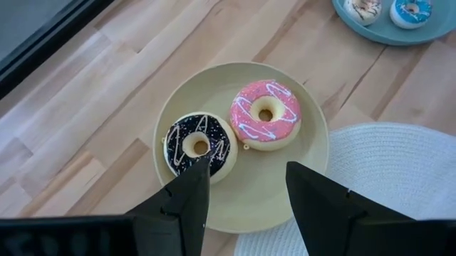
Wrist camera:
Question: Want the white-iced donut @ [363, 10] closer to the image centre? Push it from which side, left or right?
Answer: Right.

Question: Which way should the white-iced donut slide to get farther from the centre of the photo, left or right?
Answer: Right.

